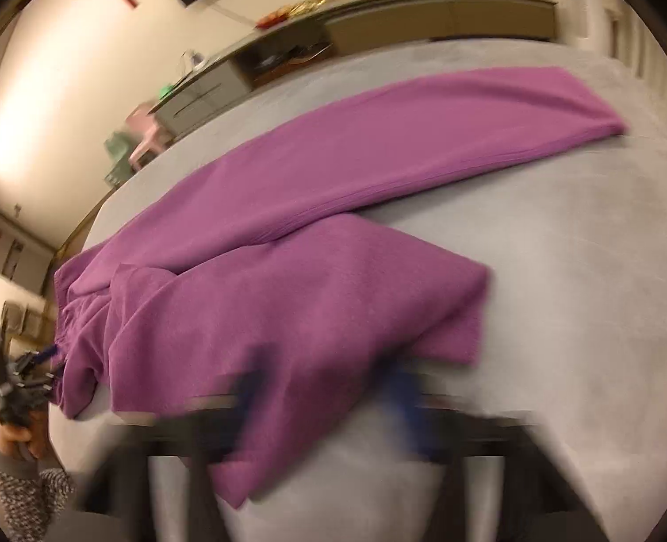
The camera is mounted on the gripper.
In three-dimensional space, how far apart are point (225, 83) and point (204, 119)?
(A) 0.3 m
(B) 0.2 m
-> A
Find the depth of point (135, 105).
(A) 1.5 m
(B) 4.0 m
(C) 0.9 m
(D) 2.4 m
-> A
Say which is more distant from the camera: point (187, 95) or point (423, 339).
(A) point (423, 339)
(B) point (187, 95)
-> B
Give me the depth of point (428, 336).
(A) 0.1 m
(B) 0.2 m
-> A
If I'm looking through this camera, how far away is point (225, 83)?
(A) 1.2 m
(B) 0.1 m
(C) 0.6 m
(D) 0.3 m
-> A
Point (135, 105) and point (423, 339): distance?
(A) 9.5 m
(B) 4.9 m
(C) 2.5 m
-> C
